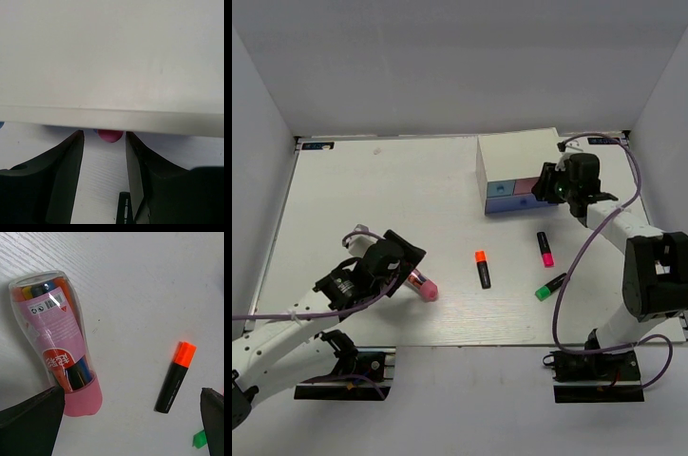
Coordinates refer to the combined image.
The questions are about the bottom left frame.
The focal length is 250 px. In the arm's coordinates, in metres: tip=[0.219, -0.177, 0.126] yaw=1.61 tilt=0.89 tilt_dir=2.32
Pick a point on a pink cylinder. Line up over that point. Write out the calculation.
Pink cylinder: at (60, 347)
Spot straight below the gripper: (73, 363)
Error right in the image: about -0.009 m
Error up in the image: about 0.015 m
Image right, in the arm's axes = (cos(yaw), sin(yaw)) = (cos(1.61), sin(1.61)) = (-0.039, 0.999)
Image up, in the arm's axes = (-sin(yaw), cos(yaw)) = (-0.999, -0.039)
Move = error right * image right + error up * image up = -0.009 * (-0.039, 0.999) + 0.015 * (-0.999, -0.039) = (-0.015, -0.010) m
Target = tip + move = (0.219, -0.177) + (-0.015, -0.010) = (0.204, -0.187) m
Length of the move = sqrt((-0.015)^2 + (-0.010)^2) = 0.018 m
Lined up before moving (within 0.02 m)? 0.018 < 0.02, so yes
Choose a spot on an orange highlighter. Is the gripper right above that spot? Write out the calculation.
Orange highlighter: at (175, 376)
Spot straight below the gripper: (73, 363)
Error right in the image: about 0.161 m
Error up in the image: about -0.065 m
Image right, in the arm's axes = (cos(yaw), sin(yaw)) = (cos(1.61), sin(1.61)) = (-0.039, 0.999)
Image up, in the arm's axes = (-sin(yaw), cos(yaw)) = (-0.999, -0.039)
Move = error right * image right + error up * image up = 0.161 * (-0.039, 0.999) + (-0.065) * (-0.999, -0.039) = (0.059, 0.163) m
Target = tip + move = (0.219, -0.177) + (0.059, 0.163) = (0.278, -0.014) m
Length of the move = sqrt(0.059^2 + 0.163^2) = 0.173 m
Lined up (within 0.02 m)? 0.173 >= 0.02, so no
